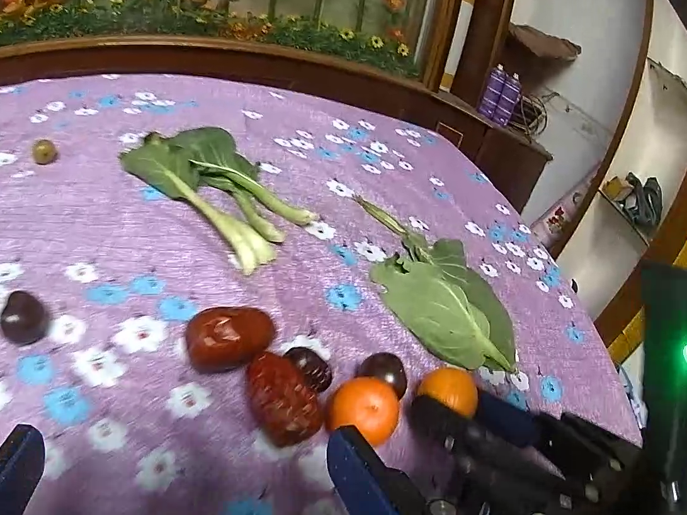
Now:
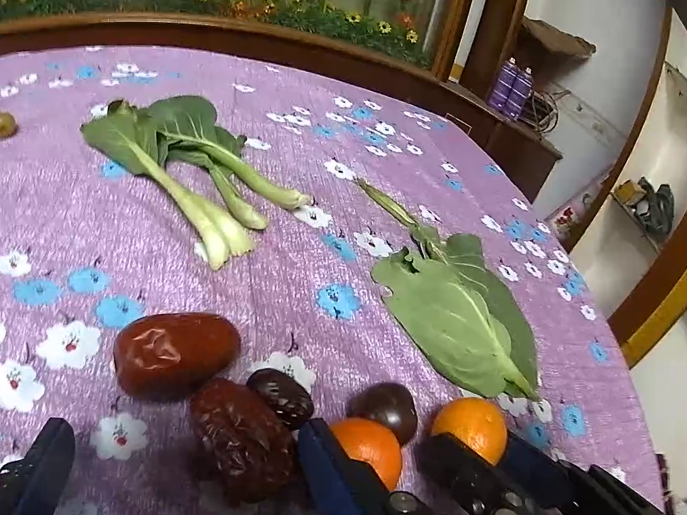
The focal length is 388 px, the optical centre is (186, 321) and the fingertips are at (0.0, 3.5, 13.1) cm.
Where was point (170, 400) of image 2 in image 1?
[226, 372]
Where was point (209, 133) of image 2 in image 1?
[230, 160]
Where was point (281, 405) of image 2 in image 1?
[312, 374]
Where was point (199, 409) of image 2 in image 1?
[249, 377]
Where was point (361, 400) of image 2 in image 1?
[365, 367]
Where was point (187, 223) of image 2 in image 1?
[222, 239]
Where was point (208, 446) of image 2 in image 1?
[257, 404]
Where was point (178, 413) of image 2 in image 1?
[232, 381]
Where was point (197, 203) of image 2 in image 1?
[229, 222]
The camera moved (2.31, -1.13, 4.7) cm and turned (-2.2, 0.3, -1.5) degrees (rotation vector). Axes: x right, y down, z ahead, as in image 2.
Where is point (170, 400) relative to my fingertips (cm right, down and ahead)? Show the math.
Same point in image 1: (226, 372)
Lens distortion: small
With the camera's turn undone = (226, 372) rotated by (2.2, -0.3, 1.5) degrees = (223, 358)
Parallax in x = 223 − 170 = 53 px
Pixels from centre = 223 − 186 = 37 px
Depth = (focal length × move right − pixels from centre × move ahead) / parallax = (388 × 2.31 − 37 × 4.7) / 53 = (896.28 − 173.9) / 53 = 722.38 / 53 = 13.6 cm
Right of the camera = (x − centre x) × depth / focal length = (170 − 186) × 13.6 / 388 = -0.6 cm
Down from the camera = (y − centre y) × depth / focal length = (400 − 321) × 13.6 / 388 = 2.8 cm
From the fingertips = (right, down, depth) − fingertips = (-0.6, 2.8, 13.6) − (0.0, 3.5, 13.1) = (-0.6, -0.7, 0.5) cm
Between the fingers? maybe
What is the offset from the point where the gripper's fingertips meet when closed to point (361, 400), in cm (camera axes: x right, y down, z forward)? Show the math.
Same point in image 1: (365, 367)
Lens distortion: large, but it has little effect on this depth
With the camera's turn undone = (365, 367) rotated by (2.2, -0.3, 1.5) degrees = (361, 356)
Parallax in y = 356 − 400 = -44 px
Pixels from centre = 356 − 321 = 35 px
Depth = (focal length × move down − pixels from centre × move ahead) / parallax = (388 × (-1.13) − 35 × 4.7) / (-44) = (-438.44 − 164.5) / (-44) = -602.94 / (-44) = 13.7 cm
Right of the camera ≈ 6.7 cm
Down from the camera ≈ 3.1 cm
From the fingertips = (right, down, depth) − fingertips = (6.7, 3.1, 13.7) − (0.0, 3.5, 13.1) = (6.7, -0.4, 0.6) cm
Between the fingers? no
